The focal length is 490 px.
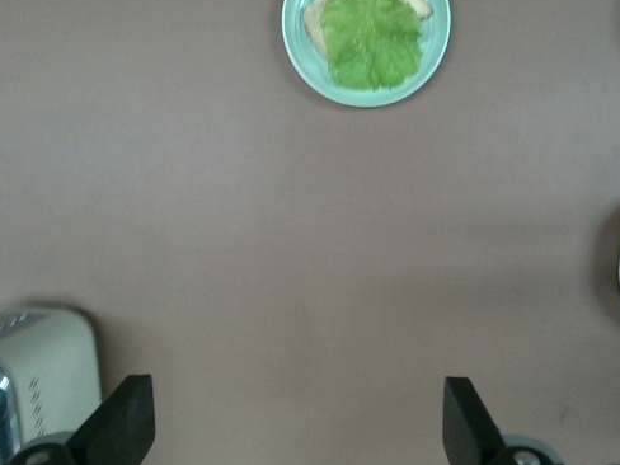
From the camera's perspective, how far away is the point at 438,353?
0.63 meters

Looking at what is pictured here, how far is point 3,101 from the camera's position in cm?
61.9

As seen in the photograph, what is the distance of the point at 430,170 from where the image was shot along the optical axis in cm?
60.8

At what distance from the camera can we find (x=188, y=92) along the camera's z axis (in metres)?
0.61

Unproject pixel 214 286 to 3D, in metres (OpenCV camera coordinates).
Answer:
(-0.122, 0.069, 0.635)

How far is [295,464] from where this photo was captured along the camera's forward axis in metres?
0.66

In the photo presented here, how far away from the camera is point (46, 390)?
527 mm

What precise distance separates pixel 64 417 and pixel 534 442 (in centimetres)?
58.0

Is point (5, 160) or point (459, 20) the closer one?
point (459, 20)

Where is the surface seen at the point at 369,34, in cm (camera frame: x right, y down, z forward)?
(6.9, -23.1, 56.7)

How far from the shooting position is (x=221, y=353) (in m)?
0.65

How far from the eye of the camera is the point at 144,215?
0.63 metres

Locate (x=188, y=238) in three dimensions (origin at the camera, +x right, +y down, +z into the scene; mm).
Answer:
(-153, 7, 630)

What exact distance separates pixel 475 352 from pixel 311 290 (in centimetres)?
22.7

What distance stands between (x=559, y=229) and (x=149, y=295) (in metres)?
0.53

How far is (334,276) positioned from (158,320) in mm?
235

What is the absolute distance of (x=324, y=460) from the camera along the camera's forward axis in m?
0.66

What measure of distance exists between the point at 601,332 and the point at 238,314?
0.47 meters

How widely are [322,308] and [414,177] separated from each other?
0.666 feet

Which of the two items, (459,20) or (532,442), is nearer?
(459,20)
